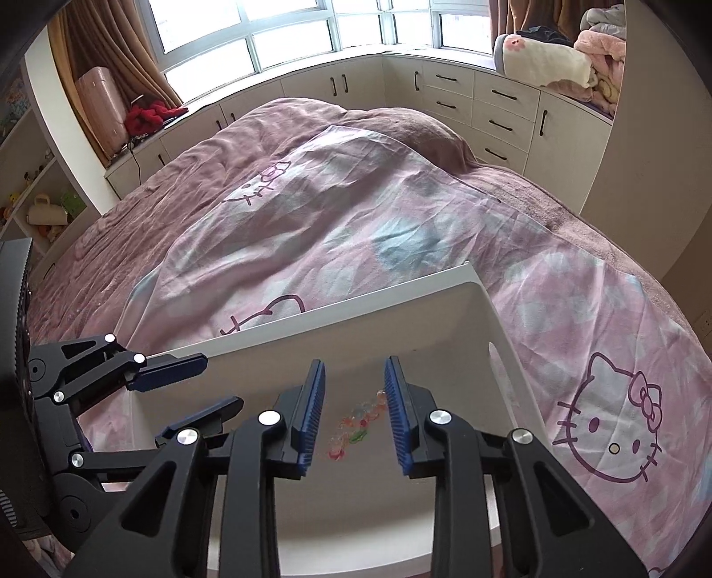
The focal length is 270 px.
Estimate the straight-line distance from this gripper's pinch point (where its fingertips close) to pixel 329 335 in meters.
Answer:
0.059

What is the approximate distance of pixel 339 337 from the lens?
19.0cm

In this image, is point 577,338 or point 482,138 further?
point 482,138

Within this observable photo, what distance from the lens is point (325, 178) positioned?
0.367 metres

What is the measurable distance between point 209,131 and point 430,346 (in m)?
1.493

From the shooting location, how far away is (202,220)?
0.345m

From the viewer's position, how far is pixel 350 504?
0.616 feet

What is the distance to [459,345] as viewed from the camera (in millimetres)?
236

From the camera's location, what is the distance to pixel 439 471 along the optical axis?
59 millimetres

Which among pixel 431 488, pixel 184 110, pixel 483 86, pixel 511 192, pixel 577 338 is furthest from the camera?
pixel 184 110

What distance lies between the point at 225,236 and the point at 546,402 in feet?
1.373

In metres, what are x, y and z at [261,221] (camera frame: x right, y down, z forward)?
(-0.124, -0.099, 0.339)

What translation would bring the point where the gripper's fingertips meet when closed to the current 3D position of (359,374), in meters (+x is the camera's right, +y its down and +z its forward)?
(0.003, 0.037, 0.123)

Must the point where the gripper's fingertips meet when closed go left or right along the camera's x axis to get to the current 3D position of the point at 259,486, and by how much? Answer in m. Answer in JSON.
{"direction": "left", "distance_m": 0.024}

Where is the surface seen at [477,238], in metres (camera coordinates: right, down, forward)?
(0.147, -0.069, 0.305)

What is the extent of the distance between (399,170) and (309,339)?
0.300m

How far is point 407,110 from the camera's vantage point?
448mm

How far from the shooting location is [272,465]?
0.065 meters

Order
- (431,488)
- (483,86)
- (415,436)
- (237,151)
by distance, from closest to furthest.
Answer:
(415,436) → (431,488) → (237,151) → (483,86)

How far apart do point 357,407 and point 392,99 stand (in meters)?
1.880

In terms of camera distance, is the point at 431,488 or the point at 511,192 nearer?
the point at 431,488

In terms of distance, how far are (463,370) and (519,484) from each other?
19.9 centimetres

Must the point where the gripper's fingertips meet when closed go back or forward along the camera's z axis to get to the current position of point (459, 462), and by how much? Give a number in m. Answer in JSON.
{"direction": "back", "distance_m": 0.075}

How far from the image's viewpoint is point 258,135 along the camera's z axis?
613 millimetres

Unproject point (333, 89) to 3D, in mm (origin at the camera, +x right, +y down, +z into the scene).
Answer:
(-137, -1241, 1293)

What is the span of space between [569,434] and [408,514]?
0.553ft
